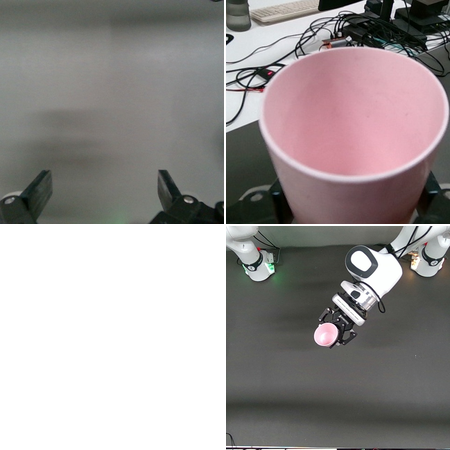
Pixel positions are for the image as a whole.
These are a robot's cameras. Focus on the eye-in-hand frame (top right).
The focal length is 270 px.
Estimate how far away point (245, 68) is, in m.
0.777
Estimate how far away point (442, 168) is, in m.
0.619
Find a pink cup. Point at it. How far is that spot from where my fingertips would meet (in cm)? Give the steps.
Where the fingertips would meet: pixel (359, 180), depth ≈ 16.4 cm
Pink cup: pixel (354, 138), depth ≈ 15.8 cm
Forward = object depth − fingertip depth = 15.8 − 16.4 = -0.6 cm
Right of the fingertips ≈ -0.2 cm
Down from the fingertips ≈ -2.7 cm
Straight-line distance = √(forward² + right² + down²) = √((-0.6)² + (-0.2)² + (-2.7)²) = 2.8 cm
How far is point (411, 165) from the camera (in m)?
0.081
